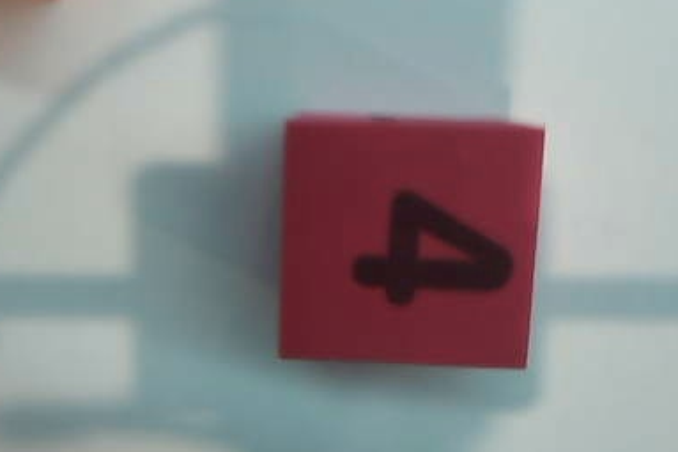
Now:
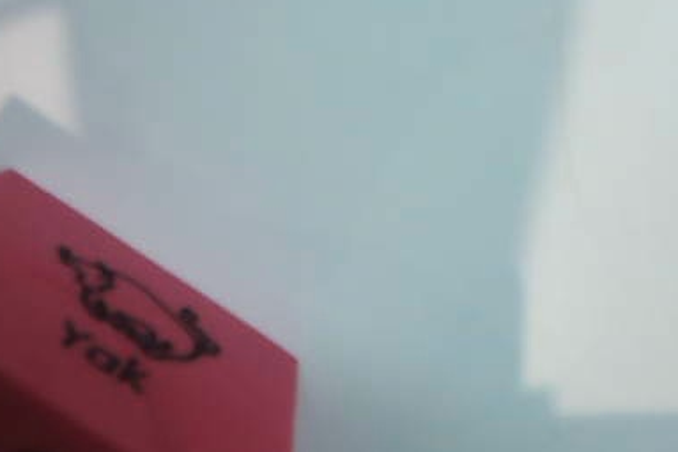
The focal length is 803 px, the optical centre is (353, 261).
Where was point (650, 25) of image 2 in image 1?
out of view
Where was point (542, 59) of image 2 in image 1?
out of view
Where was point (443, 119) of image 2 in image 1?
out of view
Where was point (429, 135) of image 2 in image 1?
out of view
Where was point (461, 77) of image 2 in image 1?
out of view
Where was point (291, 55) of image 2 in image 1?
out of view
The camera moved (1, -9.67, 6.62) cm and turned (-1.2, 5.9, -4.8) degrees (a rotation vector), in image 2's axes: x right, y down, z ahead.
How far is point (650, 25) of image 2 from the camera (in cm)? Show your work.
Match in image 1: out of view, so can't triangulate
Depth by eye ≈ 12.0 cm
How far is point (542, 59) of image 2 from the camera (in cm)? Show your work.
Match in image 1: out of view, so can't triangulate
Depth by eye ≈ 11.9 cm
